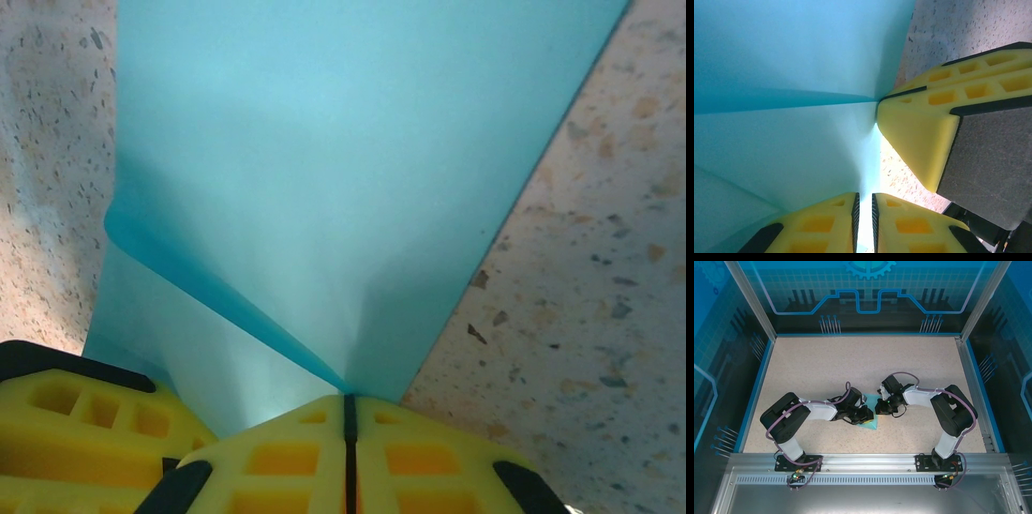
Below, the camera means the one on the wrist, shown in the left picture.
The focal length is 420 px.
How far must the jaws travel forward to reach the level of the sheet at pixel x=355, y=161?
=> 6 mm
